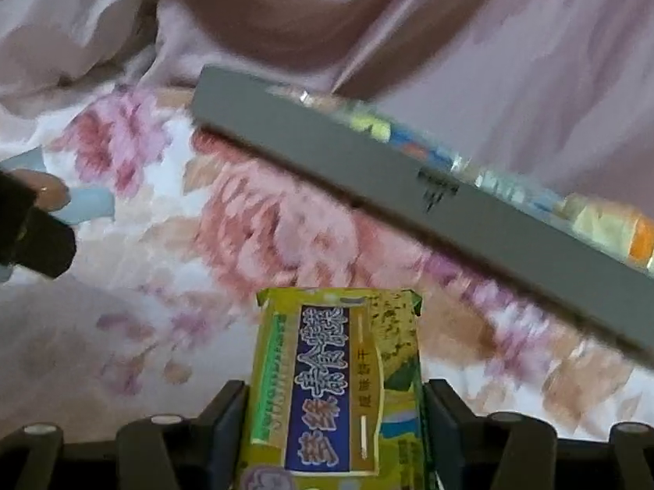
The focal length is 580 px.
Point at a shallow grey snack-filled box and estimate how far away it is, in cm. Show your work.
Location: (538, 253)
Endpoints: (433, 239), (462, 181)
Apparent size = sqrt((462 - 433)^2 + (239 - 181)^2) = 65 px
True size ≈ 3.5 cm
Depth = focal length * true size / apparent size = 580 * 3.5 / 65 = 31.2 cm
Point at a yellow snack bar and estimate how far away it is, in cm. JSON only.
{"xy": [334, 464], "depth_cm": 11.9}
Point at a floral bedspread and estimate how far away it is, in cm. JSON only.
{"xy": [65, 348], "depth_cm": 22.9}
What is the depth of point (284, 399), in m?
0.132
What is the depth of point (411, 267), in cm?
32.1
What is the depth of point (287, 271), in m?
0.339
